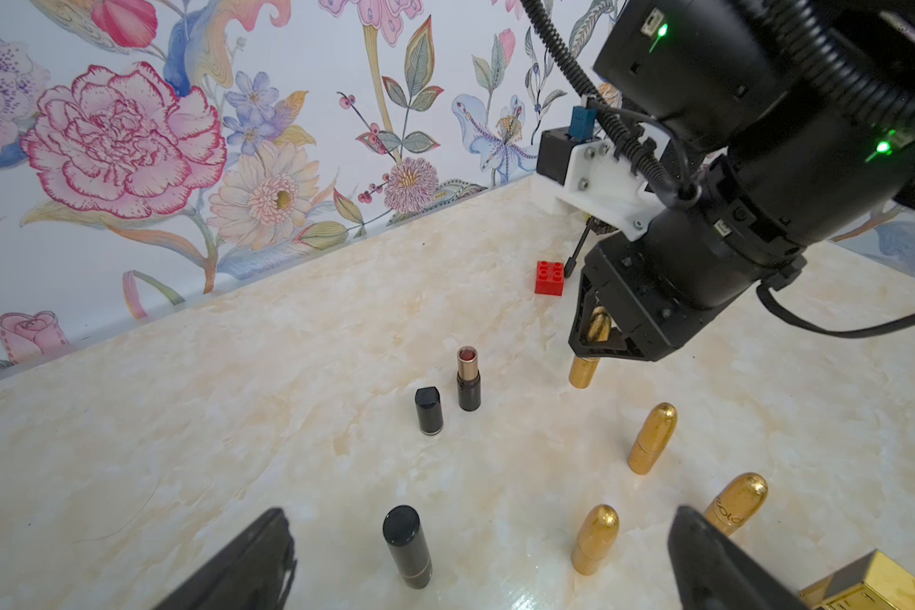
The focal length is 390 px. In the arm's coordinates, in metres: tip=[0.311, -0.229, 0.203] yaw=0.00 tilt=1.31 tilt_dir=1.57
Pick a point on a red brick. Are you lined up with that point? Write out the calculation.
Red brick: at (550, 279)
Spot straight below the gripper: below the image
Error right in the image ≈ 0.080 m
Error up in the image ≈ 0.321 m
Image right, in the arm's axes = (cos(yaw), sin(yaw)) = (cos(0.00), sin(0.00)) = (1.000, 0.000)
Image up, in the arm's axes = (-sin(yaw), cos(yaw)) = (0.000, 1.000)
Move = error right × image right + error up × image up = 0.080 × (1.000, 0.000) + 0.321 × (0.000, 1.000) = (0.080, 0.321) m
Target = tip + move = (0.311, -0.229) + (0.080, 0.321) = (0.391, 0.092) m
Distance to move = √(0.080² + 0.321²) = 0.331 m
Lined up (within 0.02 m)? 0.331 ≥ 0.02, so no
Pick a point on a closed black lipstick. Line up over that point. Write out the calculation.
Closed black lipstick: at (406, 546)
Spot straight below the gripper: below the image
Error right in the image ≈ -0.040 m
Error up in the image ≈ 0.037 m
Image right, in the arm's axes = (cos(yaw), sin(yaw)) = (cos(0.00), sin(0.00)) = (1.000, 0.000)
Image up, in the arm's axes = (-sin(yaw), cos(yaw)) = (0.000, 1.000)
Move = error right × image right + error up × image up = -0.040 × (1.000, 0.000) + 0.037 × (0.000, 1.000) = (-0.040, 0.037) m
Target = tip + move = (0.311, -0.229) + (-0.040, 0.037) = (0.271, -0.192) m
Distance to move = √((-0.040)² + 0.037²) = 0.054 m
Lined up already (within 0.02 m)? 0.054 ≥ 0.02, so no
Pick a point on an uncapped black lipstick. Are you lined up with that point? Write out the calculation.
Uncapped black lipstick: at (467, 378)
Spot straight below the gripper: below the image
Error right in the image ≈ -0.012 m
Error up in the image ≈ 0.168 m
Image right, in the arm's axes = (cos(yaw), sin(yaw)) = (cos(0.00), sin(0.00)) = (1.000, 0.000)
Image up, in the arm's axes = (-sin(yaw), cos(yaw)) = (0.000, 1.000)
Move = error right × image right + error up × image up = -0.012 × (1.000, 0.000) + 0.168 × (0.000, 1.000) = (-0.012, 0.168) m
Target = tip + move = (0.311, -0.229) + (-0.012, 0.168) = (0.299, -0.061) m
Distance to move = √((-0.012)² + 0.168²) = 0.168 m
Lined up (within 0.02 m)? 0.168 ≥ 0.02, so no
